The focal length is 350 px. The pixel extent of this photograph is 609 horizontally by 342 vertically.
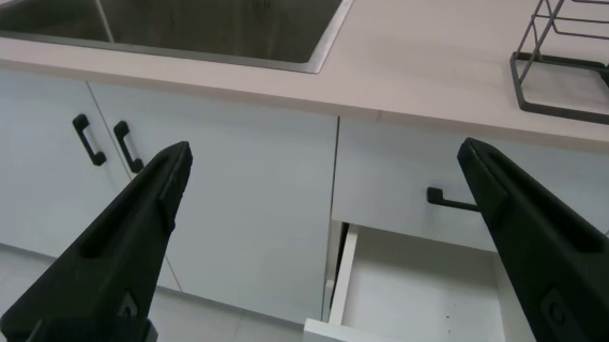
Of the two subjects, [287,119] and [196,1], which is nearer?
[287,119]

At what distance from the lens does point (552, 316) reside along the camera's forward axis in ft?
0.271

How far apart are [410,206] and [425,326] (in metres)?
0.265

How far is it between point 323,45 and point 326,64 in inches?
2.47

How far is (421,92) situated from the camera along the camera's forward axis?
1.494 ft

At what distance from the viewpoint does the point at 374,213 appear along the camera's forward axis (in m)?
0.564

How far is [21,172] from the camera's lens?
2.509 feet

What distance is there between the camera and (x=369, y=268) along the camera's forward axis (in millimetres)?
723

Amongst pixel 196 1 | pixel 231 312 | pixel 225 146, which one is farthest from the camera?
pixel 231 312

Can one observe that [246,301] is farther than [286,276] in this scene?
Yes

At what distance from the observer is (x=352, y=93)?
0.452m

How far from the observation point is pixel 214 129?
52.9cm

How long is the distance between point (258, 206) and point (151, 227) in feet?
1.751

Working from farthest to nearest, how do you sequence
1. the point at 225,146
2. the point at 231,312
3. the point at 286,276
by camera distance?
the point at 231,312, the point at 286,276, the point at 225,146

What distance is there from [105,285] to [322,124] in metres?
0.417

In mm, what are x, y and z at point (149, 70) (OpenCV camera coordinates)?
(-222, -145, 497)

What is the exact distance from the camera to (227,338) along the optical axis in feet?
3.088

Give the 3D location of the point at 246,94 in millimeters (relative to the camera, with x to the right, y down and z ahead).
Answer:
(-75, -99, 454)

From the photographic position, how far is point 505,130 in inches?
15.74

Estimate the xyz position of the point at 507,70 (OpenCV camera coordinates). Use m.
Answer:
(0.297, -0.148, 0.507)

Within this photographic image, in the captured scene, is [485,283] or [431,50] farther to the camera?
[485,283]

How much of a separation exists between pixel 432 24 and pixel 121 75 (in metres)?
0.539

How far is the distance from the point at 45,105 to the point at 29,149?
0.536ft
